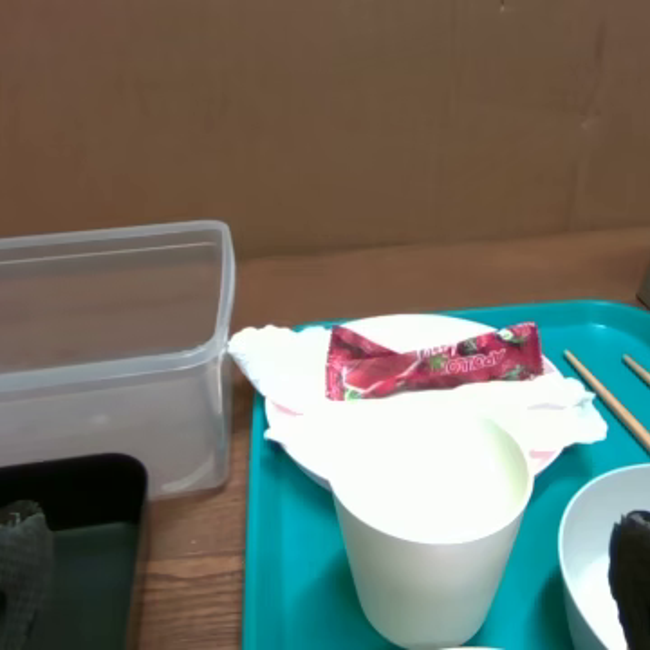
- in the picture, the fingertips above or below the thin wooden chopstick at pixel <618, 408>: below
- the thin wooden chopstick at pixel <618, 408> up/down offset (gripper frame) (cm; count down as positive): 13.3
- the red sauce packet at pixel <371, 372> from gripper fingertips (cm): 27.7
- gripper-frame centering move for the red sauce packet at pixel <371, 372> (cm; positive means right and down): (2.4, 11.7)
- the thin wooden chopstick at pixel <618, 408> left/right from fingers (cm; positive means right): 17.7
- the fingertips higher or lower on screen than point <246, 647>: higher
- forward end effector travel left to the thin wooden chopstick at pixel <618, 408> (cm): 23.3
